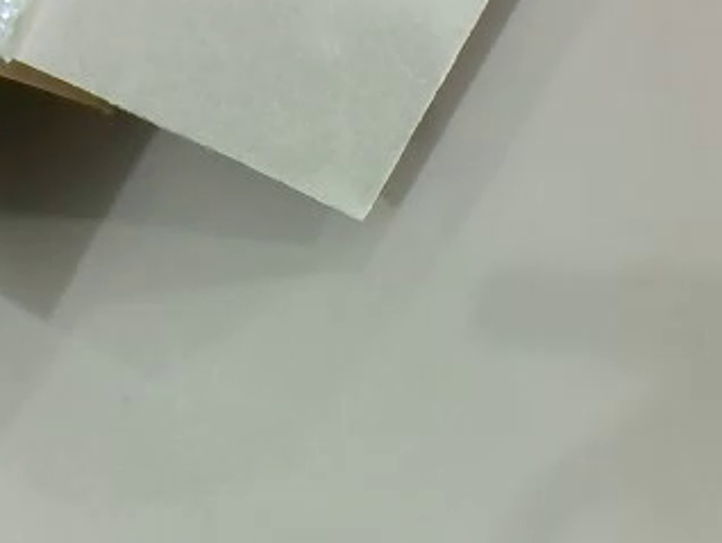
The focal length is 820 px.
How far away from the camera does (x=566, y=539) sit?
0.288 meters

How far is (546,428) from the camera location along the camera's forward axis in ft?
0.946

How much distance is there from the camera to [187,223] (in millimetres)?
305

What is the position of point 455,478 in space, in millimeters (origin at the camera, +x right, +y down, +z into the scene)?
(35, 75, 293)

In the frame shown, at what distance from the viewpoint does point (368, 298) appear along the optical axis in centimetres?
29.6

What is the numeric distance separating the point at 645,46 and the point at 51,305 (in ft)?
0.813

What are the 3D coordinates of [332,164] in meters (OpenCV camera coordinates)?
(-0.008, -0.032, 0.241)

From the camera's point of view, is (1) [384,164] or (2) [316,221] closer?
(1) [384,164]

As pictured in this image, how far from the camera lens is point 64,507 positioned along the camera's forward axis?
0.317 meters

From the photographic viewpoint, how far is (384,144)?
245 millimetres

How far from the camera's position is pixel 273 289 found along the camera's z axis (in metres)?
0.301

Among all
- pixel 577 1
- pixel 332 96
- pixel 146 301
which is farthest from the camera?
pixel 146 301

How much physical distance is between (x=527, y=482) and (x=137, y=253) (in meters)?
0.170

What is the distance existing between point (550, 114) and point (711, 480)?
0.146 m

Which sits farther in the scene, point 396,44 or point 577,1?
point 577,1

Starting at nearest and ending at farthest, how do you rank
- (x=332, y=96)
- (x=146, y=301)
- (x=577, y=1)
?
1. (x=332, y=96)
2. (x=577, y=1)
3. (x=146, y=301)

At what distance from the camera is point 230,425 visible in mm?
305

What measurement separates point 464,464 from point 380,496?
3.4 cm

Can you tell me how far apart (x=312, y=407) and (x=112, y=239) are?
0.101 meters

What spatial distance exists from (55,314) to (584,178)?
209mm

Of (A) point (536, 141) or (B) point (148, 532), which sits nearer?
(A) point (536, 141)

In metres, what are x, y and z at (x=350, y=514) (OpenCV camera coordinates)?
(-0.004, 0.091, 0.299)

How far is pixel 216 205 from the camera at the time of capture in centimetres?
30.4
